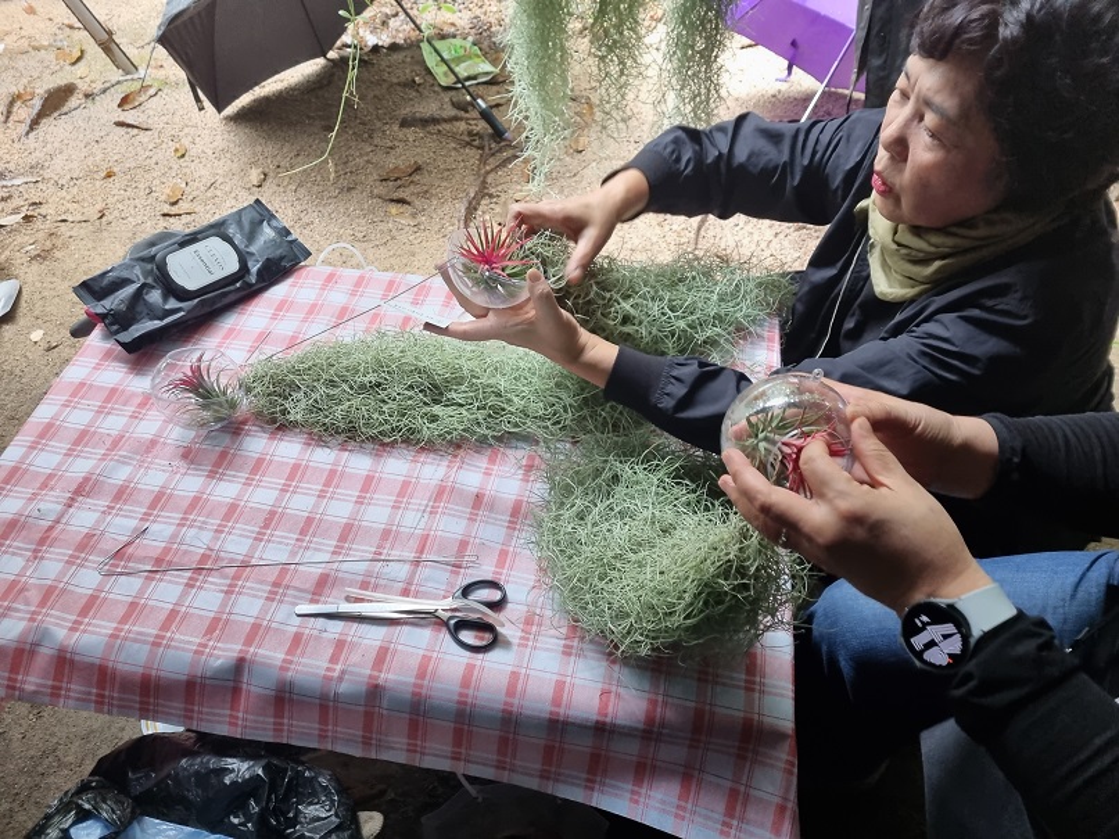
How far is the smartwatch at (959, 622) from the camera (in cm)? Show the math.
Edge pixels: (913, 660), (998, 584)
Real span ≈ 6.1 cm
Span in the image = √((998 − 913)² + (660 − 584)²) = 114 px
Focal length ≈ 840 px
Depth = focal length × real span / span in the image = 840 × 6.1 / 114 = 44.9 cm
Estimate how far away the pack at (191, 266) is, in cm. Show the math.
Edge pixels: (90, 319), (286, 225)
Real span ≈ 28.3 cm
Span in the image = √((286 − 90)² + (319 − 225)²) = 217 px
Depth = focal length × real span / span in the image = 840 × 28.3 / 217 = 109.5 cm
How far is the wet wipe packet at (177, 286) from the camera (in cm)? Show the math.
Edge pixels: (91, 319), (285, 225)
Real span ≈ 28.0 cm
Span in the image = √((285 − 91)² + (319 − 225)²) = 216 px
Depth = focal length × real span / span in the image = 840 × 28.0 / 216 = 108.9 cm
